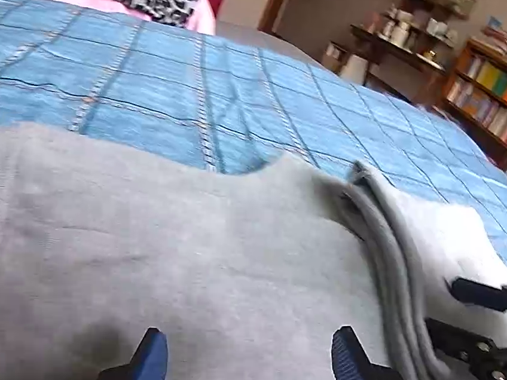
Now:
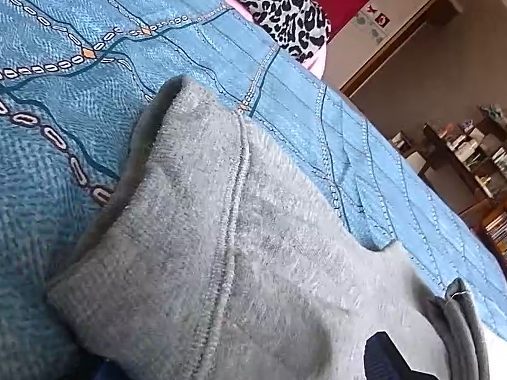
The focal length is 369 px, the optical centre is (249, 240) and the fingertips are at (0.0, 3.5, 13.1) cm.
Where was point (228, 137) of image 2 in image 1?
out of view
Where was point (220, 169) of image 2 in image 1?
out of view
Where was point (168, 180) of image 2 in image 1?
out of view
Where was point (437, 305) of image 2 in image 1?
[346, 198]
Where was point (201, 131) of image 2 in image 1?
out of view
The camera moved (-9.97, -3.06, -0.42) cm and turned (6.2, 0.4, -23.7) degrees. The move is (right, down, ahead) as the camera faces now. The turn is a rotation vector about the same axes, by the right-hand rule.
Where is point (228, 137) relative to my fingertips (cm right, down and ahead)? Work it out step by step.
Match in image 1: out of view, so can't triangulate
Depth by eye ~ 16.5 cm
Right of the camera ~ -1.0 cm
Down from the camera ~ -4.8 cm
Offset = (right, down, depth) - fingertips = (-1.0, -4.8, 16.5) - (0.0, 3.5, 13.1) = (-1.0, -8.3, 3.4) cm
Would the fingertips close on that exact spot? no
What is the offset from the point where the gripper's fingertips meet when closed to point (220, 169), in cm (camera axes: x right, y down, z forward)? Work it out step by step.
Match in image 1: out of view, so can't triangulate
Depth by eye ~ 14.9 cm
Right of the camera = (x - centre x) * depth / focal length = (220 - 249) * 14.9 / 369 = -1.2 cm
Down from the camera = (y - centre y) * depth / focal length = (169 - 240) * 14.9 / 369 = -2.9 cm
Offset = (right, down, depth) - fingertips = (-1.2, -2.9, 14.9) - (0.0, 3.5, 13.1) = (-1.2, -6.4, 1.8) cm
Would the fingertips close on that exact spot? no
